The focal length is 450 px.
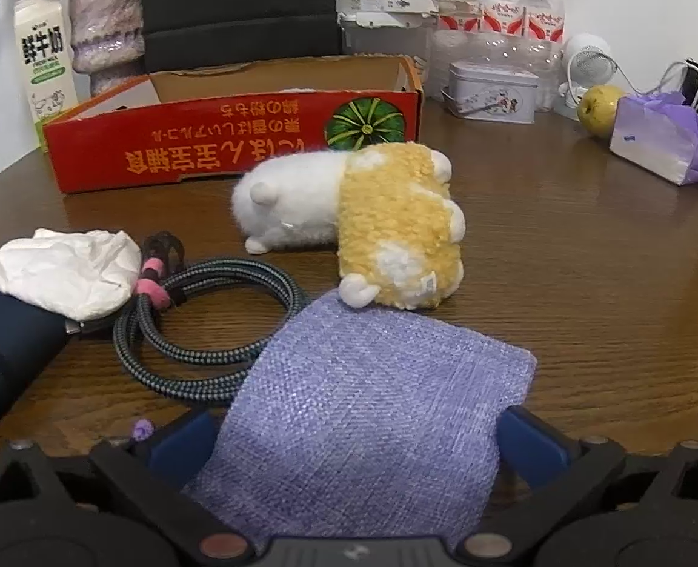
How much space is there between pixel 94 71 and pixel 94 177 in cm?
26.9

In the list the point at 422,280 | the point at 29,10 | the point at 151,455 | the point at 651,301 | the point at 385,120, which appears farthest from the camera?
the point at 29,10

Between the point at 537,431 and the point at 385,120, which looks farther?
the point at 385,120

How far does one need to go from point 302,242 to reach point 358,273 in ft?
0.206

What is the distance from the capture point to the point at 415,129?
1.016 feet

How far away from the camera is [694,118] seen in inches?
14.43

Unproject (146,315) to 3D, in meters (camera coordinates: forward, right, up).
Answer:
(0.181, -0.088, -0.013)

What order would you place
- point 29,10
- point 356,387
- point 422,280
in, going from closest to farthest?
point 356,387, point 422,280, point 29,10

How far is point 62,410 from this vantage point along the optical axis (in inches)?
6.18

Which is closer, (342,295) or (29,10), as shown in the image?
(342,295)

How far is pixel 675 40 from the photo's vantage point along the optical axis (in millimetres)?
500

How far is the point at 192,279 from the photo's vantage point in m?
0.213

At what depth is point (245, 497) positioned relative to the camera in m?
0.117

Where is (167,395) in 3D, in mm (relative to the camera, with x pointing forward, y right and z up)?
(151, -66, -40)

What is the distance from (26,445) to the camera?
7.2 cm

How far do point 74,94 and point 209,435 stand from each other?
0.583 m

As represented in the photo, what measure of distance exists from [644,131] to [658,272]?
0.772 feet

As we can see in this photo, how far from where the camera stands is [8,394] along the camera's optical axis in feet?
0.501

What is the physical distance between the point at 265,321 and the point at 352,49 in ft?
1.397

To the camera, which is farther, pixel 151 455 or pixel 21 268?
pixel 21 268

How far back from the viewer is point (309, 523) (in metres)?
0.113

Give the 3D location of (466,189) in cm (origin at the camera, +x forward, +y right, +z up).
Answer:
(32.5, 8.7, 7.1)

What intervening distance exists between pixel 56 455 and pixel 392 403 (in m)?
0.133
